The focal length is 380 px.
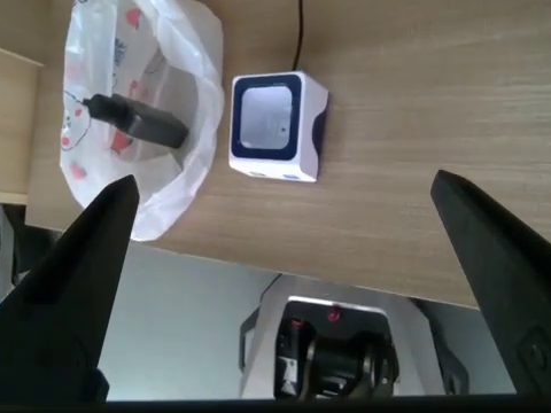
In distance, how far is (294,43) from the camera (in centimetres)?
47.1

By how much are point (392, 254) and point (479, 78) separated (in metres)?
0.191

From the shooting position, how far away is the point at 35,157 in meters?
0.731

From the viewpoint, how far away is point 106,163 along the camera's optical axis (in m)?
0.538

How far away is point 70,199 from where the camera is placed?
2.161 ft

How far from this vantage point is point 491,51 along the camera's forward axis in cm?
37.0

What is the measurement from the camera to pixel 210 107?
470 mm

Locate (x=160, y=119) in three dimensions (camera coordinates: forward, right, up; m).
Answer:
(0.498, -0.156, 0.117)

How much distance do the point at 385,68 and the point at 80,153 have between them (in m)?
0.406

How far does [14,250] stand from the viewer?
5.178 feet

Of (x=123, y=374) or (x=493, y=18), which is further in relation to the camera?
(x=123, y=374)

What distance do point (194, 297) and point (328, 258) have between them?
1.094 metres

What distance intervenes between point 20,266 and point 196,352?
906 millimetres

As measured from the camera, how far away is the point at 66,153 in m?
0.489

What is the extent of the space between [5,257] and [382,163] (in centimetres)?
179.2

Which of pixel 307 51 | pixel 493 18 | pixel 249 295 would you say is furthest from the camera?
pixel 249 295

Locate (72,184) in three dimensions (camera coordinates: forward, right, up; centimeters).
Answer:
(49.6, -27.8, 3.1)

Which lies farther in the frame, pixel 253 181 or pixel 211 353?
pixel 211 353

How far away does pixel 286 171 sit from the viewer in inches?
16.59

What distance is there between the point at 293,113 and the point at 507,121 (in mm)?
201

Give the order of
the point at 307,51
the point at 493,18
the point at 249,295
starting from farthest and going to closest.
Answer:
the point at 249,295 > the point at 307,51 > the point at 493,18

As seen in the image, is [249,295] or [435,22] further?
[249,295]

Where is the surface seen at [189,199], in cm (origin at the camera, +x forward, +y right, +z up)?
(51.2, -11.8, 1.0)
